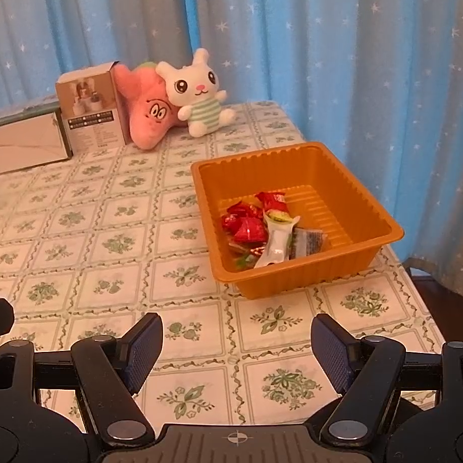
1. Versus the white rabbit plush at column 191, row 87, is the orange tray at column 323, row 192 further right or further left in the image?
right
2. Would the orange tray at column 323, row 192 be too wide to fit between fingers spread 100 mm apart?
yes
